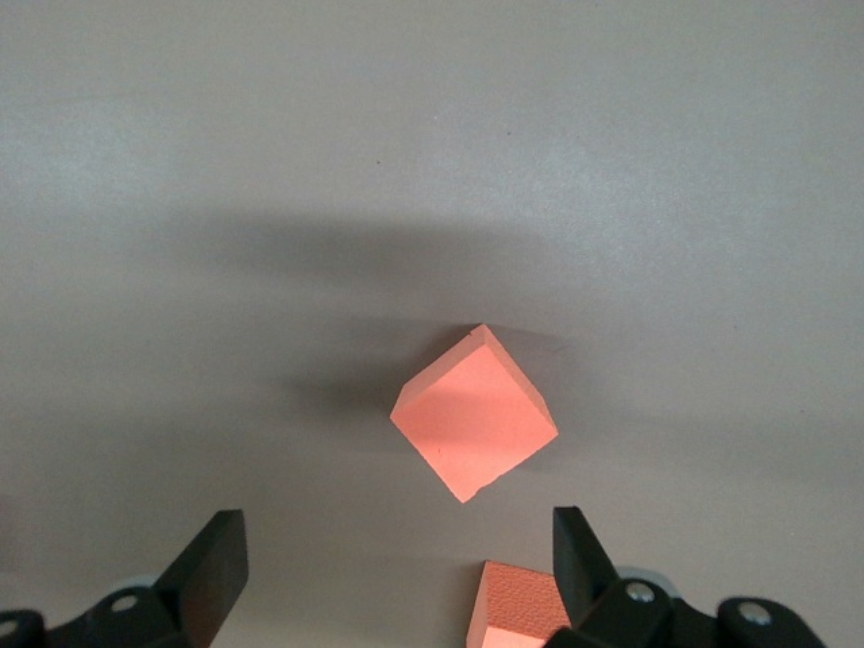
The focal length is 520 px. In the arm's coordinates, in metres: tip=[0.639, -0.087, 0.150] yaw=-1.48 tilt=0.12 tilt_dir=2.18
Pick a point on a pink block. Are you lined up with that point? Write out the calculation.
Pink block: at (473, 415)
Spot straight below the gripper: (431, 412)
Offset right in the picture ≈ 0.021 m
Offset up in the picture ≈ -0.001 m
Picture right, in the arm's axes = (cos(yaw), sin(yaw)) = (cos(-1.48), sin(-1.48)) = (0.091, -0.996)
Picture up, in the arm's axes = (-sin(yaw), cos(yaw)) = (0.996, 0.091)
Move = offset right * picture right + offset up * picture up = 0.021 * (0.091, -0.996) + (-0.001) * (0.996, 0.091) = (0.001, -0.021) m
Target = tip + move = (0.639, -0.087) + (0.001, -0.021) = (0.640, -0.108) m
Distance to move = sqrt(0.001^2 + (-0.021)^2) = 0.021 m
Lined up (within 0.02 m)? 0.021 >= 0.02, so no
